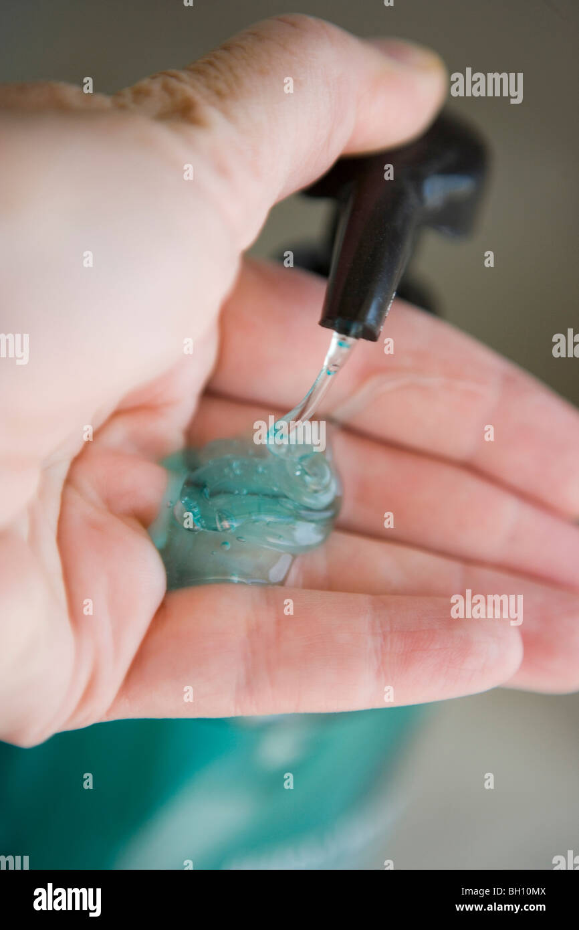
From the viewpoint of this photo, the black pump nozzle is 14.7 cm away.
